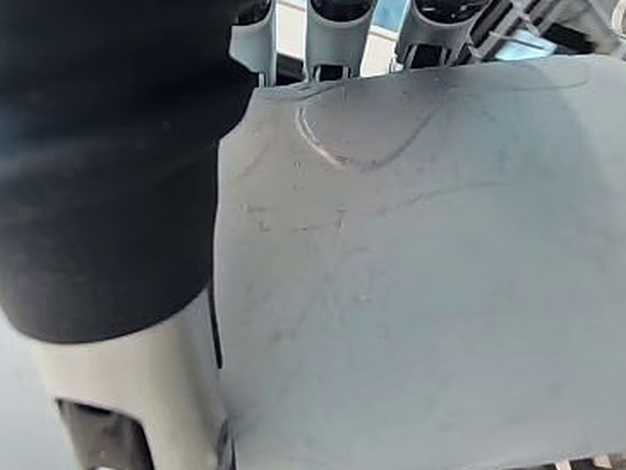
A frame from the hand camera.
Can you tell me whether point (95, 127) or point (326, 247) is closer to the camera?
Answer:
point (95, 127)
Report the depth difference of point (613, 421) with respect to point (316, 237). Answer in millimetres. Number only.
Answer:
23
How far is point (342, 242) from me, looking through this camera in millimetres? Number only.
Answer:
94
Point (278, 263) is how far from the camera in millimetres? Number only.
Answer:
92
